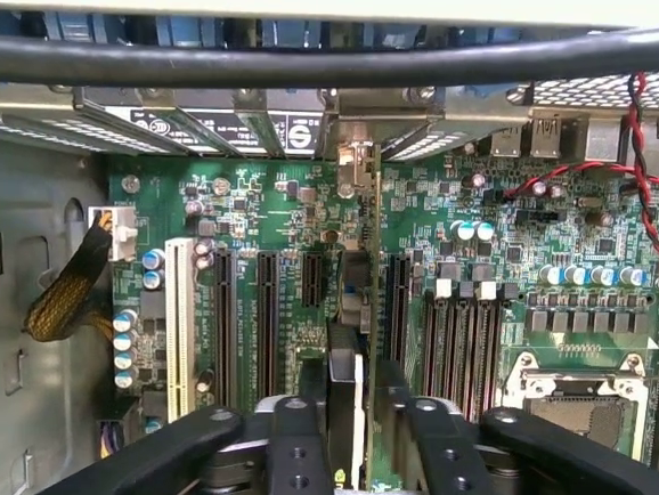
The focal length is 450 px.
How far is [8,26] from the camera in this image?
3.31 inches

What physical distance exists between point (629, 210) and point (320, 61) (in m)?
0.210

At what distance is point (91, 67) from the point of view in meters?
0.073

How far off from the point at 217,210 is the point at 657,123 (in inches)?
7.62

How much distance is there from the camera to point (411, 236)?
21.8 centimetres

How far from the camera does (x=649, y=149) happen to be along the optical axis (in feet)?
0.620

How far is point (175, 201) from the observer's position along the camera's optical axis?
0.691 feet

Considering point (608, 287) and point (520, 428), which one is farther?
point (608, 287)

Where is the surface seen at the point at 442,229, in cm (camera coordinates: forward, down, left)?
(21.8, -0.8, -5.5)

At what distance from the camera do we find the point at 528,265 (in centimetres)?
22.2

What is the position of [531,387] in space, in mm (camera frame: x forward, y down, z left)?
(222, 69, -100)

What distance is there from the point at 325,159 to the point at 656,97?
12.7cm

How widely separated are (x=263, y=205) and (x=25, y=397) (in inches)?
4.83

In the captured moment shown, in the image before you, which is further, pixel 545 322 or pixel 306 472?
pixel 545 322

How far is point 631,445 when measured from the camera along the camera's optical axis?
0.234m

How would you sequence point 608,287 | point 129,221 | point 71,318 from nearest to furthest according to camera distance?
1. point 71,318
2. point 129,221
3. point 608,287

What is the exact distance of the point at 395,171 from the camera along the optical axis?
214 mm

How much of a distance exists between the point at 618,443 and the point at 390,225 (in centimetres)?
16.6

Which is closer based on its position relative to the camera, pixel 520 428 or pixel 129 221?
pixel 520 428

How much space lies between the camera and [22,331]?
0.157 m

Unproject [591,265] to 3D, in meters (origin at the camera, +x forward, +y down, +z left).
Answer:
(0.223, 0.009, -0.129)

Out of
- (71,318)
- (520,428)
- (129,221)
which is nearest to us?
(520,428)

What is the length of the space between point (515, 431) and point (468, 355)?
126mm
